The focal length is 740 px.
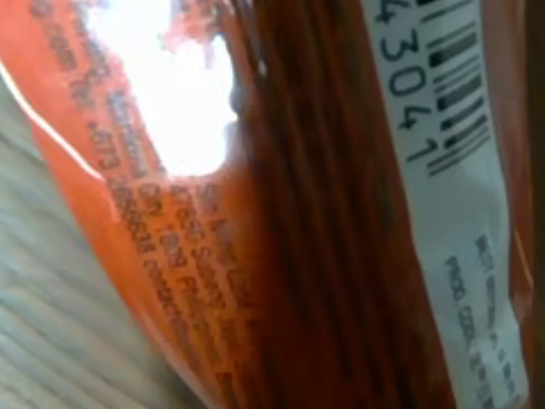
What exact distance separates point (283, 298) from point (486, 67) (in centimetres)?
2.6

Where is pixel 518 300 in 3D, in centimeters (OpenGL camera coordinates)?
(2.5, -1.0, -7.3)

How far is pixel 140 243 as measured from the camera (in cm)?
6.1

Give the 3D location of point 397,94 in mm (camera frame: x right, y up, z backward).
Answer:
(10, 9, -58)

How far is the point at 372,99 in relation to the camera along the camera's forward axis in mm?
58

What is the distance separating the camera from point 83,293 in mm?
109

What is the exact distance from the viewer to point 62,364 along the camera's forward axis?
11.2 cm

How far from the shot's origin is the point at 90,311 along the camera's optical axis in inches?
4.34

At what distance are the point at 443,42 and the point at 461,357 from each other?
2.9cm

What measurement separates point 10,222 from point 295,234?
60 millimetres

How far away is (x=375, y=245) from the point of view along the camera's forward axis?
0.061 m

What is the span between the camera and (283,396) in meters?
0.062

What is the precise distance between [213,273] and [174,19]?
0.020 metres

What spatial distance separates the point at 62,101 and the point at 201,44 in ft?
0.041

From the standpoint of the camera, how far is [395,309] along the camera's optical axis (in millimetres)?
63

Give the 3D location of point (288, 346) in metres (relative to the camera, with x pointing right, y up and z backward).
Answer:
(0.001, -0.012, -0.061)

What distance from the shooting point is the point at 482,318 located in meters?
0.068
